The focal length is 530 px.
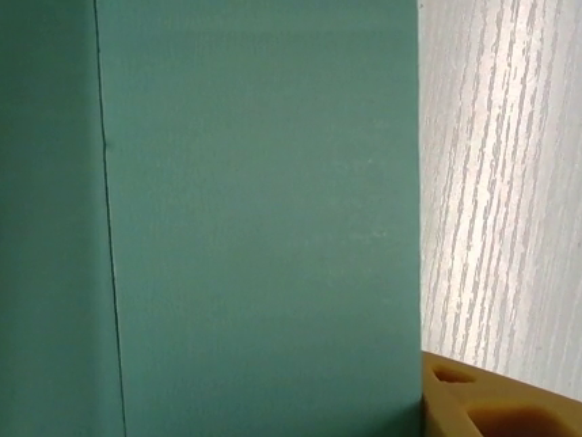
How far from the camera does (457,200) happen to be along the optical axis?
175mm

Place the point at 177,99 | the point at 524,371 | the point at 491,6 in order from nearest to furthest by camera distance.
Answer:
the point at 177,99, the point at 491,6, the point at 524,371

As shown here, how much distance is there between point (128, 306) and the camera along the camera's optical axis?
0.060m

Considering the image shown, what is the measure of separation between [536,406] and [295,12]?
0.181ft

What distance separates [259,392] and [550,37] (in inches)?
6.20

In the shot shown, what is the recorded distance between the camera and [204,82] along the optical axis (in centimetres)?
6.0

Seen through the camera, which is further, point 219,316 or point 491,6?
point 491,6

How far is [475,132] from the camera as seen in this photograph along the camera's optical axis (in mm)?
172

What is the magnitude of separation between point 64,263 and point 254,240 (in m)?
0.020

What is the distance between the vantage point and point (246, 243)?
0.061 meters

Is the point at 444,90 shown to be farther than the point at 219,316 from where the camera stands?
Yes

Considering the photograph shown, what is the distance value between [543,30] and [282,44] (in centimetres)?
14.1

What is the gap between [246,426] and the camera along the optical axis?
6.5 centimetres

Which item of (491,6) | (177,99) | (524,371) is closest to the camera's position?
(177,99)

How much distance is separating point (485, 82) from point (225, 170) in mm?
135

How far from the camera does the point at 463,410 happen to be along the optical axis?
6.5 cm

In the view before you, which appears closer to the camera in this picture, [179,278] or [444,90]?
[179,278]

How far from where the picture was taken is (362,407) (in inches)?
2.60

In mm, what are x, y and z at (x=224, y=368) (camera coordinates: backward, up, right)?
(-63, -17, -8)

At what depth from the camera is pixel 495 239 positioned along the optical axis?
0.179 meters

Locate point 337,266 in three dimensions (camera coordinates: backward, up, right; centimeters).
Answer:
(-6.3, -0.6, 0.5)

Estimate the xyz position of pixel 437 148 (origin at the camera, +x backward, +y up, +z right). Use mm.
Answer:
(-171, 22, 47)

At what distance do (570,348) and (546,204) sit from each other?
0.164 feet
